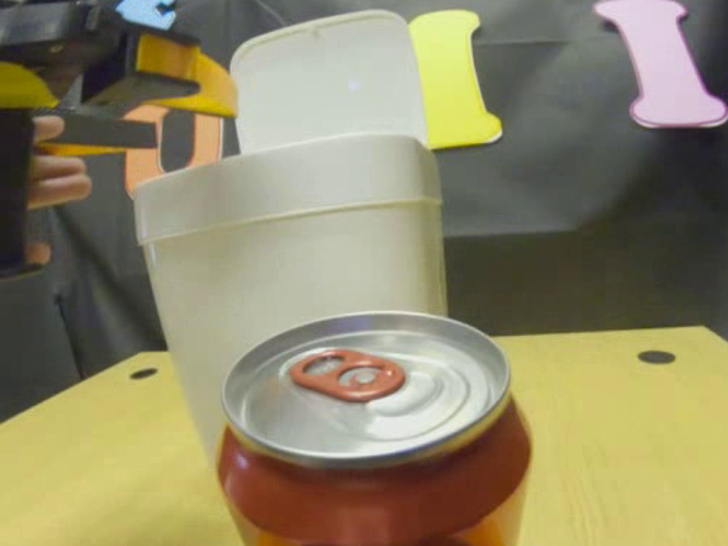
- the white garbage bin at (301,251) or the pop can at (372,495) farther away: The white garbage bin
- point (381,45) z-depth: 40 centimeters
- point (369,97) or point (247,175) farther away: Point (369,97)
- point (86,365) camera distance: 107 centimeters
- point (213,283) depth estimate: 28 centimeters
